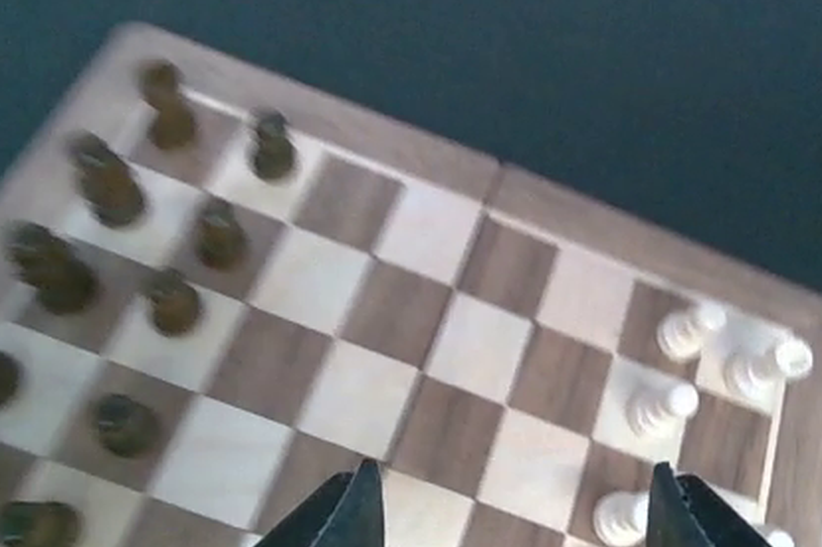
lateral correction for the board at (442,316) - Left: 1.0 inches.
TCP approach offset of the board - 5.8 inches.
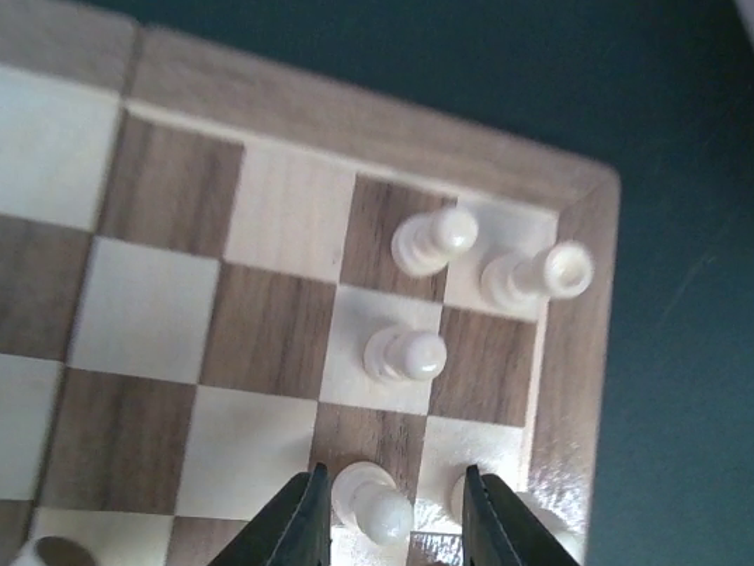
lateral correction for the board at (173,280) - Left: 2.1 inches.
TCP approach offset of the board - 1.9 inches.
